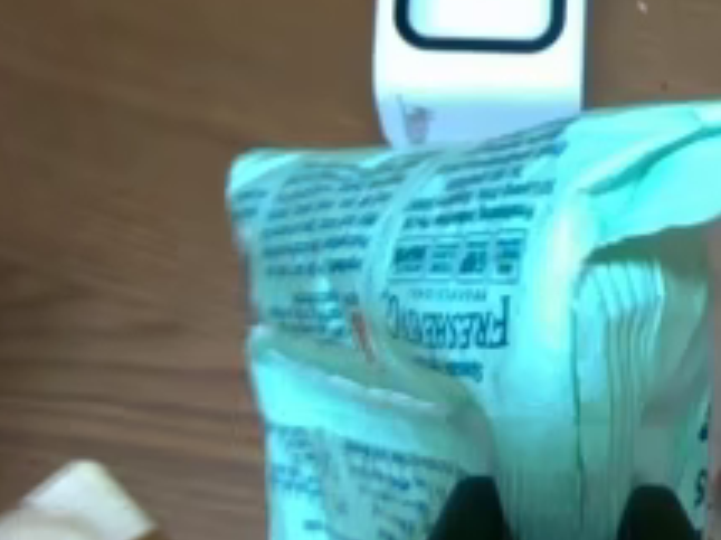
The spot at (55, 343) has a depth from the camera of 51.7 cm.
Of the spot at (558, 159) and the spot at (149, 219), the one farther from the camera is the spot at (149, 219).
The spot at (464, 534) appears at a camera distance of 7.9 cm.
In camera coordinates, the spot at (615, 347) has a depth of 8.4 cm.
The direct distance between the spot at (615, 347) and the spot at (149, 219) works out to 46.0 cm.
